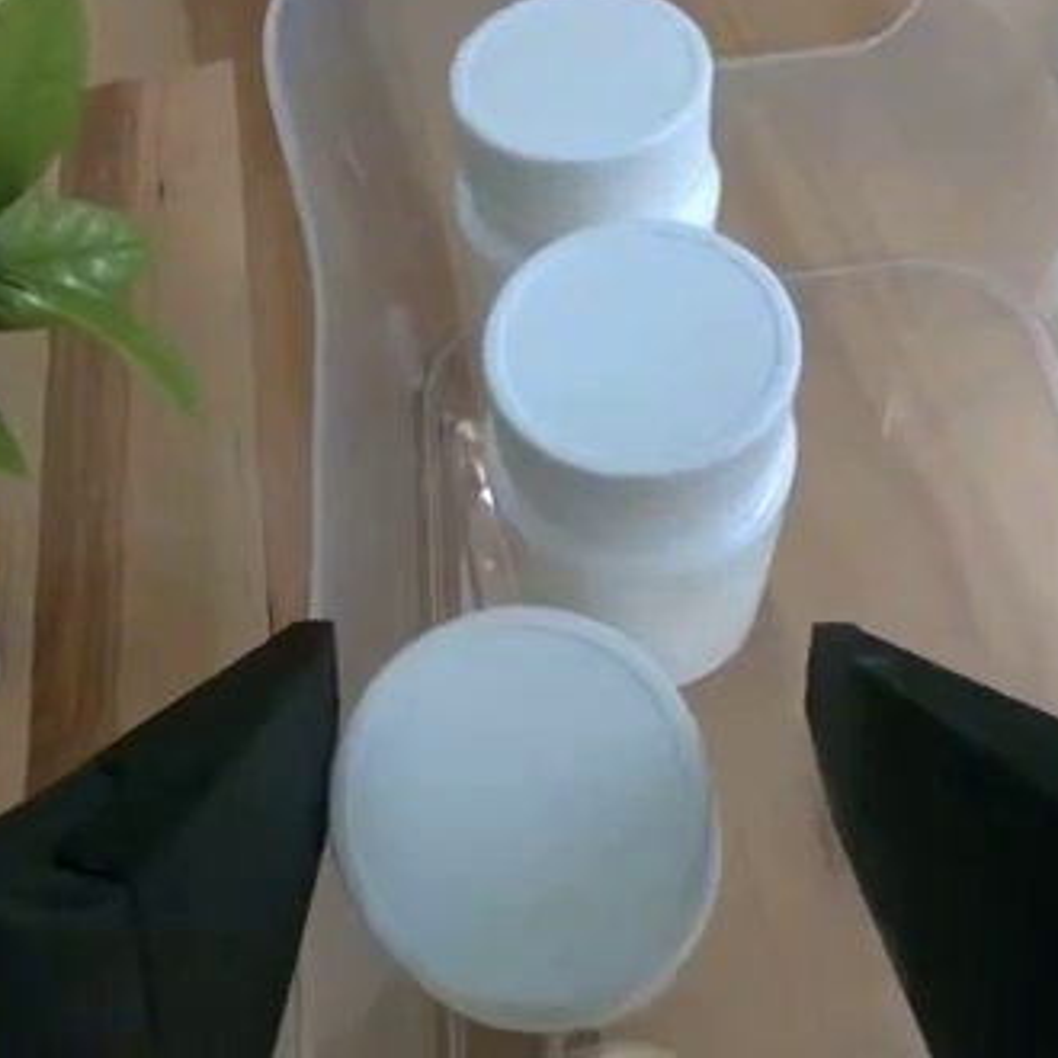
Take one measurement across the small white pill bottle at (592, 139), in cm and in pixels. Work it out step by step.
Physical span ~ 3.4 cm
Endpoints: (456, 148), (709, 133)
Apparent span = sqrt((709 - 456)**2 + (148 - 133)**2) = 253 px
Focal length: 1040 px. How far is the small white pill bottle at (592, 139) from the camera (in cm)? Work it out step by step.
Distance from the camera = focal length * physical span / apparent span = 1040 * 3.4 / 253 = 14.0 cm
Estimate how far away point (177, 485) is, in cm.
20.7
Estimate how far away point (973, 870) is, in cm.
7.5
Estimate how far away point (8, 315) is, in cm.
10.9
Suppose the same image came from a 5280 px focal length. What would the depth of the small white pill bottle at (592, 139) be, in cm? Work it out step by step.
Distance from the camera = focal length * physical span / apparent span = 5280 * 3.4 / 253 = 71.0 cm
